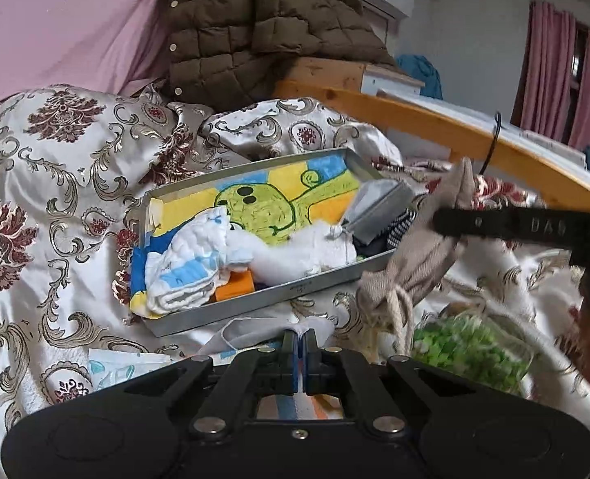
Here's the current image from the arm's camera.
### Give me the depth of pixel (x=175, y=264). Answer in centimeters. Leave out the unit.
28.9

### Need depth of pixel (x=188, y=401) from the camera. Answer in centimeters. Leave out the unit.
6.9

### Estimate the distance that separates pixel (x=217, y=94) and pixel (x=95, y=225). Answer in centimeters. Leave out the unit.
46.5

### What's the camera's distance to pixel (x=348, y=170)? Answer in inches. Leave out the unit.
20.6

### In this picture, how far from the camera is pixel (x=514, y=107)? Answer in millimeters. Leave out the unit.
2030

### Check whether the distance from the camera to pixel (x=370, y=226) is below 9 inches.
no

